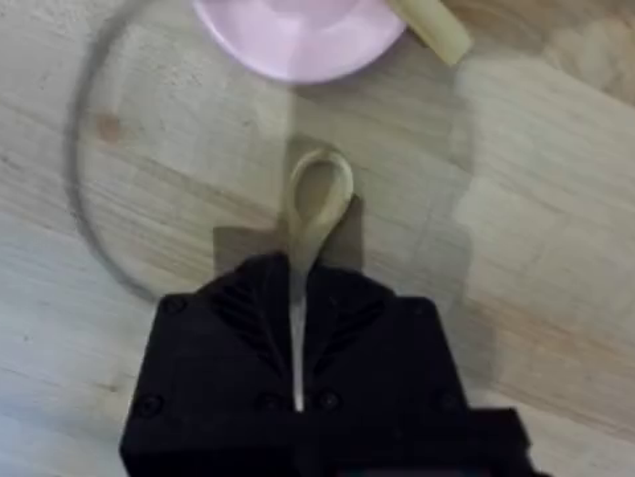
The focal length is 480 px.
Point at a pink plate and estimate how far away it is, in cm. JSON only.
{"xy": [303, 40], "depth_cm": 16.5}
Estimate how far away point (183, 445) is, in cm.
11.4
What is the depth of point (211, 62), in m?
0.175
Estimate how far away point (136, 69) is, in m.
0.177
